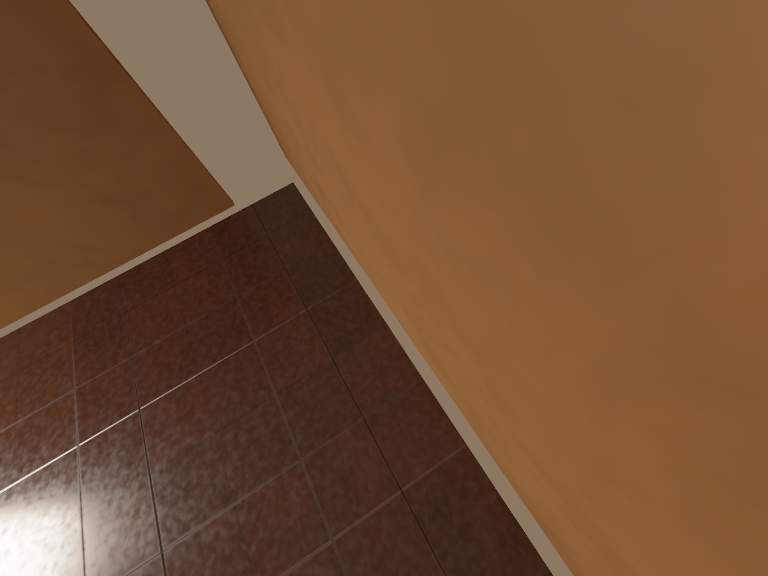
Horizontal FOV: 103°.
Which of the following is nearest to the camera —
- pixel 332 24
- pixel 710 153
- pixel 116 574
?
pixel 710 153

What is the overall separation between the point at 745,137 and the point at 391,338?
2028 mm

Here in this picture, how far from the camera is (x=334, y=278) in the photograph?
2.452 meters

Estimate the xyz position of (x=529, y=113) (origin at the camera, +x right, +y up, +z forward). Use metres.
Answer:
(0.143, 0.171, 0.303)

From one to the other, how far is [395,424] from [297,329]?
97.5 cm

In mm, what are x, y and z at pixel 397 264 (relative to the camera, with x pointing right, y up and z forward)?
(53, 92, 1212)

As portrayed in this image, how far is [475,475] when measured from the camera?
1.717m

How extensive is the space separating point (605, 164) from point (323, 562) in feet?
7.039

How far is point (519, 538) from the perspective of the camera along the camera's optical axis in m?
1.568

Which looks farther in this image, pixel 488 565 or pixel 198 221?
pixel 198 221

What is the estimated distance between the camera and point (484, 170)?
0.413 metres

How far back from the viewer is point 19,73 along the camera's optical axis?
1.732 metres

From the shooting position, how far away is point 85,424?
219.2 centimetres

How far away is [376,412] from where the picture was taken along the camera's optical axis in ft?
6.380

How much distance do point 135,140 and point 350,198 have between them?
6.549 feet

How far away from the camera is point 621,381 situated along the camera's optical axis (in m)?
0.397

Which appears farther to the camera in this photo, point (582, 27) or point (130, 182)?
point (130, 182)

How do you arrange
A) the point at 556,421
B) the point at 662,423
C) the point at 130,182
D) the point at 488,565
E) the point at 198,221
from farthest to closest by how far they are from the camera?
1. the point at 198,221
2. the point at 130,182
3. the point at 488,565
4. the point at 556,421
5. the point at 662,423

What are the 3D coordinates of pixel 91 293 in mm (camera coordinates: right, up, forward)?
(-2616, -49, 2755)

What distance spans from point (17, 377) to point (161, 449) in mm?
1558

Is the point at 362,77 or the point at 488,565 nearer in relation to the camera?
the point at 362,77

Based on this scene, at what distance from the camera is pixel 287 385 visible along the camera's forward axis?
2.108m

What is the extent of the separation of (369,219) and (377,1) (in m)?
0.812
